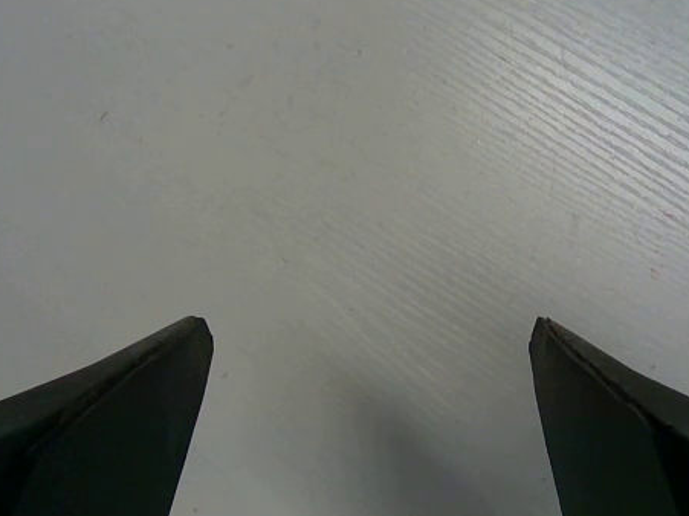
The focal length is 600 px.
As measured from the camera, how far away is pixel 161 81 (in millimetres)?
297

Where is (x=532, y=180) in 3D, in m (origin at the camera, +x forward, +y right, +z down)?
(0.230, 0.074, -0.030)

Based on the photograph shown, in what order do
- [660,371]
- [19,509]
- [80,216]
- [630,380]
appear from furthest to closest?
[80,216] → [660,371] → [630,380] → [19,509]

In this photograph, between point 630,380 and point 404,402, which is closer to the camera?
point 630,380

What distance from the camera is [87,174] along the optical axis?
316mm

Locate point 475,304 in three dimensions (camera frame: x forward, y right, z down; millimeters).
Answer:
(239, 53, 19)

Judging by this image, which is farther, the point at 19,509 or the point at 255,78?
the point at 255,78

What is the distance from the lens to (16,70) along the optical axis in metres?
0.334

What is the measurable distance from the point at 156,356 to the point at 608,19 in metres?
0.200

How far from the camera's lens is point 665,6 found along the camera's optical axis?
21.0 cm

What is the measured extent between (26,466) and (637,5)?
0.770ft

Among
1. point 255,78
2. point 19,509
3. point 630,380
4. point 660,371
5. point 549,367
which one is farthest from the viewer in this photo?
point 255,78

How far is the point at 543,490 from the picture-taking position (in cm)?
22.9

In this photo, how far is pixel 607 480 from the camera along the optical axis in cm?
9.4

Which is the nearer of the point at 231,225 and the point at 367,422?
the point at 367,422

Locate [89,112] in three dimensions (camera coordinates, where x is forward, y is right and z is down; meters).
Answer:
(0.315, -0.129, -0.074)

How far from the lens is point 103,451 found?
9.8 centimetres

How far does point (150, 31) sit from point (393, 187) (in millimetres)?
148

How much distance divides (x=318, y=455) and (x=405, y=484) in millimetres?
41

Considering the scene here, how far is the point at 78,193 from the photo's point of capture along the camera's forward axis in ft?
1.044

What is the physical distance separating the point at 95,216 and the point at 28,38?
0.343 feet

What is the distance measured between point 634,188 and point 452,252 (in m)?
0.073

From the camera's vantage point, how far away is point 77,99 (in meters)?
0.318
